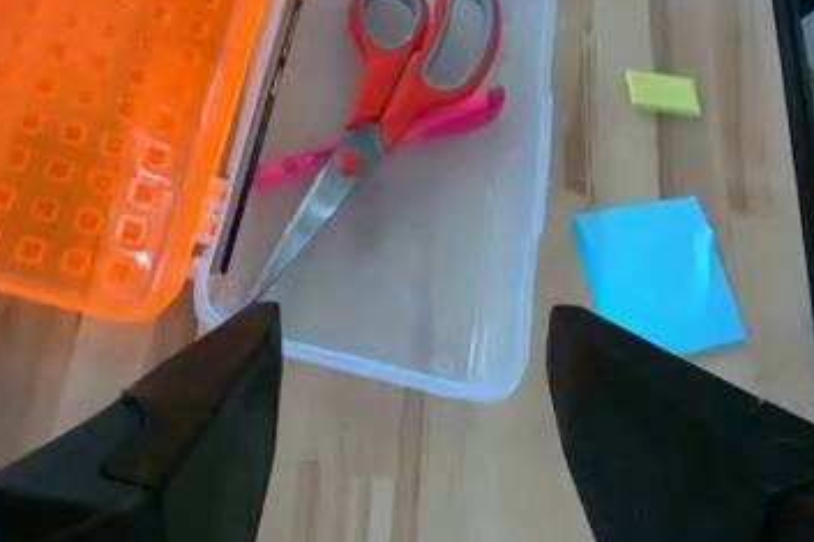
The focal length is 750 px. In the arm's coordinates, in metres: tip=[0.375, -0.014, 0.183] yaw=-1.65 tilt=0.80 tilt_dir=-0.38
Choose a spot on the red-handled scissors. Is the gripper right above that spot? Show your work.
Red-handled scissors: at (402, 65)
Where the gripper would land: (236, 460)
Error right in the picture ≈ 0.062 m
Error up in the picture ≈ 0.173 m
Picture right, in the arm's axes = (cos(yaw), sin(yaw)) = (cos(-1.65), sin(-1.65)) = (-0.079, -0.997)
Picture up, in the arm's axes = (-sin(yaw), cos(yaw)) = (0.997, -0.079)
Move = error right * picture right + error up * picture up = 0.062 * (-0.079, -0.997) + 0.173 * (0.997, -0.079) = (0.168, -0.075) m
Target = tip + move = (0.375, -0.014) + (0.168, -0.075) = (0.543, -0.089) m
Length of the move = sqrt(0.168^2 + (-0.075)^2) = 0.184 m
Lined up (within 0.02 m)? 0.184 >= 0.02, so no
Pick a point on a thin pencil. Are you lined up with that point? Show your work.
Thin pencil: at (266, 104)
Where the gripper would land: (236, 460)
Error right in the picture ≈ -0.001 m
Error up in the picture ≈ 0.137 m
Picture right, in the arm's axes = (cos(yaw), sin(yaw)) = (cos(-1.65), sin(-1.65)) = (-0.079, -0.997)
Picture up, in the arm's axes = (-sin(yaw), cos(yaw)) = (0.997, -0.079)
Move = error right * picture right + error up * picture up = -0.001 * (-0.079, -0.997) + 0.137 * (0.997, -0.079) = (0.137, -0.010) m
Target = tip + move = (0.375, -0.014) + (0.137, -0.010) = (0.512, -0.024) m
Length of the move = sqrt(0.137^2 + (-0.010)^2) = 0.137 m
Lined up (within 0.02 m)? 0.137 >= 0.02, so no
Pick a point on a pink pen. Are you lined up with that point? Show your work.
Pink pen: at (464, 116)
Where the gripper would land: (236, 460)
Error right in the picture ≈ 0.095 m
Error up in the picture ≈ 0.155 m
Picture right, in the arm's axes = (cos(yaw), sin(yaw)) = (cos(-1.65), sin(-1.65)) = (-0.079, -0.997)
Picture up, in the arm's axes = (-sin(yaw), cos(yaw)) = (0.997, -0.079)
Move = error right * picture right + error up * picture up = 0.095 * (-0.079, -0.997) + 0.155 * (0.997, -0.079) = (0.147, -0.107) m
Target = tip + move = (0.375, -0.014) + (0.147, -0.107) = (0.522, -0.121) m
Length of the move = sqrt(0.147^2 + (-0.107)^2) = 0.182 m
Lined up (within 0.02 m)? 0.182 >= 0.02, so no
